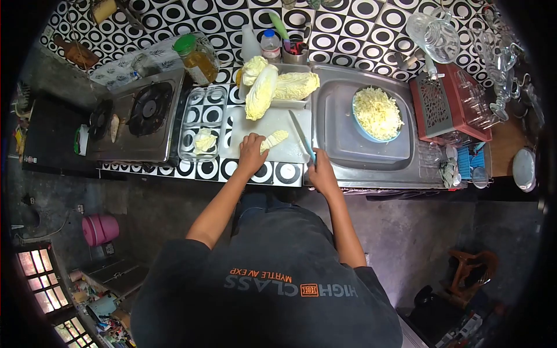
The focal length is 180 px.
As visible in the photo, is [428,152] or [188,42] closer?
[188,42]

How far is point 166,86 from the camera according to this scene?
538 mm

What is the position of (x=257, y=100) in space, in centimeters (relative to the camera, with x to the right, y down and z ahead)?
(-5.8, -20.1, 49.6)

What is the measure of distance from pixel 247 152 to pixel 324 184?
0.825 feet

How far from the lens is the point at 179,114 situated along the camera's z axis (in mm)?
609

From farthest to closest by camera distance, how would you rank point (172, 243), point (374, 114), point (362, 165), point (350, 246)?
point (362, 165), point (374, 114), point (350, 246), point (172, 243)

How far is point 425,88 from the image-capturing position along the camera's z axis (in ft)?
1.679

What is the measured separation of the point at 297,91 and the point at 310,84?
44 millimetres

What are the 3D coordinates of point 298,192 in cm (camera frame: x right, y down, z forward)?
(17.8, 20.0, 146.0)

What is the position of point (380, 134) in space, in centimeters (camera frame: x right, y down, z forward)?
(33.2, -11.0, 50.0)

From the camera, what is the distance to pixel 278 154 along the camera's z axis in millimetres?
622

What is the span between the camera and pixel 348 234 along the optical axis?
41.9cm

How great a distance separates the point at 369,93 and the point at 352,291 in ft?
1.811

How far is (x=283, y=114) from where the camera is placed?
24.73 inches

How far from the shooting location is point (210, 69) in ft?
2.041

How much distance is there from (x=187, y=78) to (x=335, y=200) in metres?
0.772

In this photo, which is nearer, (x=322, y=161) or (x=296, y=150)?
(x=322, y=161)

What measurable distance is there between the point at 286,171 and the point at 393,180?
43.3 cm

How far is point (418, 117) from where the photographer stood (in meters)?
0.587

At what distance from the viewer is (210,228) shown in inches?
15.03

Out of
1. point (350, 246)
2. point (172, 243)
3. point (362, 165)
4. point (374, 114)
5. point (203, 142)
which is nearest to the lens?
point (172, 243)

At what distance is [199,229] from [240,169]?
0.729 feet

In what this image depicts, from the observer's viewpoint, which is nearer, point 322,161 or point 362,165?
point 322,161
